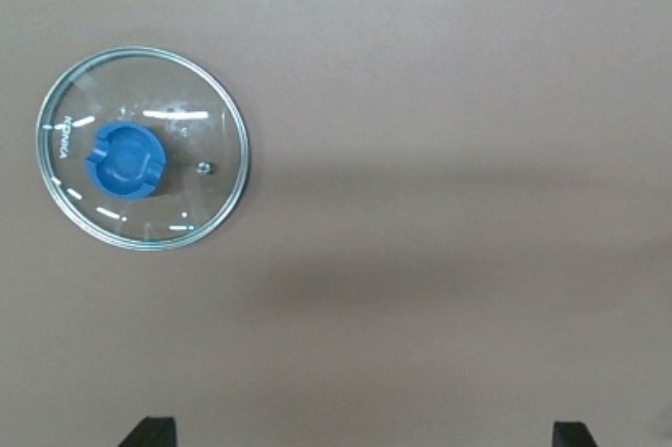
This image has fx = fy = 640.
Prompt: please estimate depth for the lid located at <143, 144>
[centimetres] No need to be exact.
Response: 51 centimetres.

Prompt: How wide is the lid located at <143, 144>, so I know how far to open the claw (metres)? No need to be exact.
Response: 0.18 metres.

